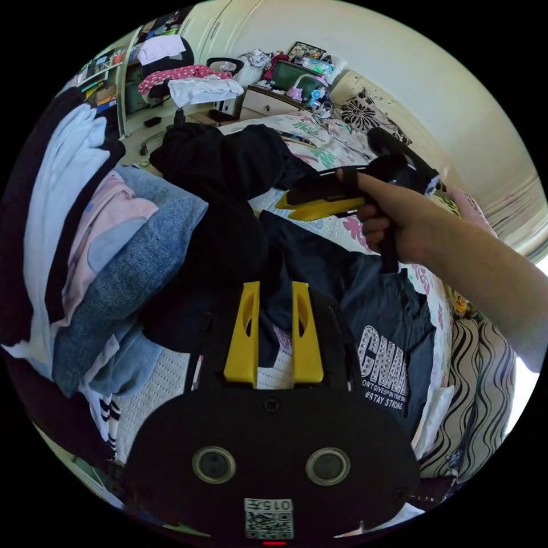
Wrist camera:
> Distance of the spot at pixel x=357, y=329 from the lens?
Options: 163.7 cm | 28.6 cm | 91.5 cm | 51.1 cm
28.6 cm
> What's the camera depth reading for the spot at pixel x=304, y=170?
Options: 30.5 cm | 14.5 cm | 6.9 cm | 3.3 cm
30.5 cm
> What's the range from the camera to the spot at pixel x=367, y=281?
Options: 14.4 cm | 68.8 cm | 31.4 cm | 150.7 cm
31.4 cm
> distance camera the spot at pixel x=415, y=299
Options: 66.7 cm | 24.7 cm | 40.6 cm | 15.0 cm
40.6 cm
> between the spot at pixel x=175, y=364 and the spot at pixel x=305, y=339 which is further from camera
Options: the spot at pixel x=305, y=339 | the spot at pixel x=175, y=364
the spot at pixel x=175, y=364
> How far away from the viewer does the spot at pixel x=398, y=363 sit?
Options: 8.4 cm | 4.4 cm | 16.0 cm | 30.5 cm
30.5 cm
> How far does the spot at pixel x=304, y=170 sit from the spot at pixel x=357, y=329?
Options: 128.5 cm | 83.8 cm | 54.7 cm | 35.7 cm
35.7 cm
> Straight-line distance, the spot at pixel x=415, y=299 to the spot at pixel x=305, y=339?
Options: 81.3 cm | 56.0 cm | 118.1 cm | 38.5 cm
56.0 cm
